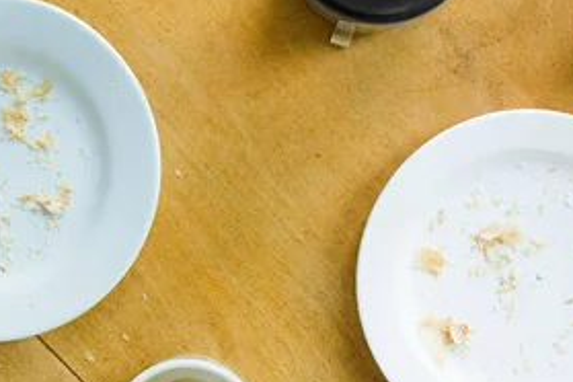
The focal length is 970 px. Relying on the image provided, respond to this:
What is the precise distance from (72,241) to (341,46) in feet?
0.90

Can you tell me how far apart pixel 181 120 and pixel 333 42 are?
0.46ft

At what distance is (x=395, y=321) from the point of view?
81 centimetres

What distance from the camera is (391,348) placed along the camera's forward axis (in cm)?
81

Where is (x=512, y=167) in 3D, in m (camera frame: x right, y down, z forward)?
(0.19, -0.02, 0.82)

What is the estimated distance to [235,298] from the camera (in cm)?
81

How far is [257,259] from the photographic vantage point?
2.67 ft

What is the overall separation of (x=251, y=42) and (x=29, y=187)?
0.71ft

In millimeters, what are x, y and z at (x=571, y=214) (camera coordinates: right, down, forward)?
(242, 20, 831)

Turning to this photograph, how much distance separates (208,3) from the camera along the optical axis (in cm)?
80

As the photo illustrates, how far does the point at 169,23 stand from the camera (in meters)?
0.80

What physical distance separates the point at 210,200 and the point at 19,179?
6.1 inches

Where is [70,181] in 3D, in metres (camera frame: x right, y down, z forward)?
(-0.17, -0.01, 0.78)

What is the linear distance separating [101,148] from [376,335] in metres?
0.27

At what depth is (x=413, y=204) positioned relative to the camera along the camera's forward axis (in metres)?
0.80

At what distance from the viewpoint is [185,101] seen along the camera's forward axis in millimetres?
799

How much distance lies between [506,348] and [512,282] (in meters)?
0.06

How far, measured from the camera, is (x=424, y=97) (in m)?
0.82
